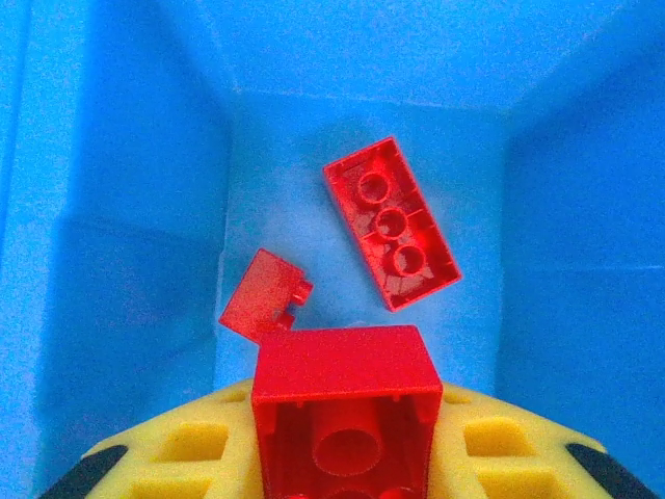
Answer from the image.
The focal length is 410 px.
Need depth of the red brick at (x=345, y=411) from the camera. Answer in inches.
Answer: 2.6in.
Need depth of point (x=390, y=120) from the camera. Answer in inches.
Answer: 7.3in.
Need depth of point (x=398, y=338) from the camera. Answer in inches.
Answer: 3.0in.
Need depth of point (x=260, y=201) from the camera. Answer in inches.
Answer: 7.2in.
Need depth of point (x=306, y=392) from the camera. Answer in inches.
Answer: 2.5in.
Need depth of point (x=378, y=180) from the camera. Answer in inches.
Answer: 6.5in.
